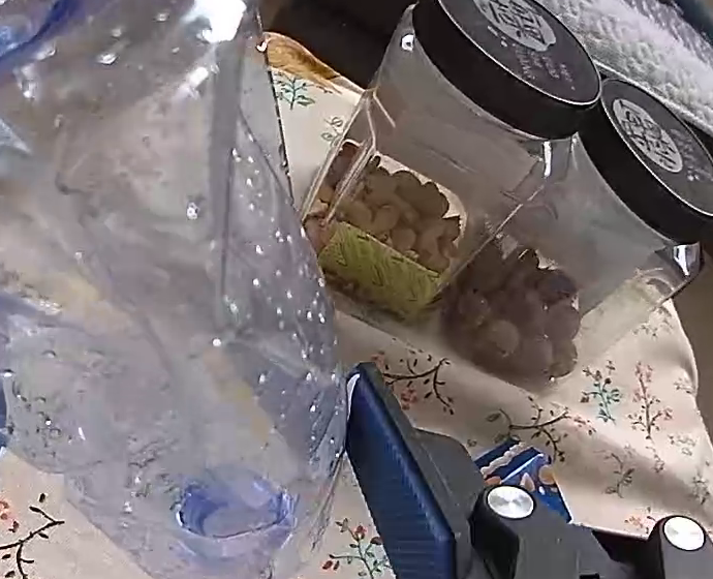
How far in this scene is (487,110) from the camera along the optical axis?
0.809ft

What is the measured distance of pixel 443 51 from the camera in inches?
9.59

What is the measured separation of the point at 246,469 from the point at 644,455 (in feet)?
1.16

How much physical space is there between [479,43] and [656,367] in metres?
0.31

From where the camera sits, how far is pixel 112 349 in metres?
0.08

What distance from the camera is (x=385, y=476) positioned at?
0.323 ft

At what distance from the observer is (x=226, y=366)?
8.5cm

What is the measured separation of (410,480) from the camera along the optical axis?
9.0cm

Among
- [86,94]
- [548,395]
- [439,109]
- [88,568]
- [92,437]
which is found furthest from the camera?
[548,395]

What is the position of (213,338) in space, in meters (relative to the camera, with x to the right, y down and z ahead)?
(-0.018, 0.006, 0.082)

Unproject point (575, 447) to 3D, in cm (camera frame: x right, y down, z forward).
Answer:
(13.2, 9.2, 35.4)

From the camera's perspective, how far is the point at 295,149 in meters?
0.39

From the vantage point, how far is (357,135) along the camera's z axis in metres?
0.30

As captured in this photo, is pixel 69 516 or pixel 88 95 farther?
pixel 69 516

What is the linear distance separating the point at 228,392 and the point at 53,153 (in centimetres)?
4.2

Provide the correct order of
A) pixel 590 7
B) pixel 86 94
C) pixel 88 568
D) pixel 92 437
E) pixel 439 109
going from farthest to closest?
1. pixel 590 7
2. pixel 439 109
3. pixel 88 568
4. pixel 92 437
5. pixel 86 94

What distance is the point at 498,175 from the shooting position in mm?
274

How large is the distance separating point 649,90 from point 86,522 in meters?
0.55

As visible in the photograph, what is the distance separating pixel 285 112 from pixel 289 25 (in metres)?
0.23

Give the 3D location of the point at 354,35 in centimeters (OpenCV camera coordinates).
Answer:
(0.7, -24.1, 58.4)

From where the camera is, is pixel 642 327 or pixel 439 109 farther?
pixel 642 327

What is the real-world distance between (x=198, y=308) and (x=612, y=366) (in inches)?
15.40
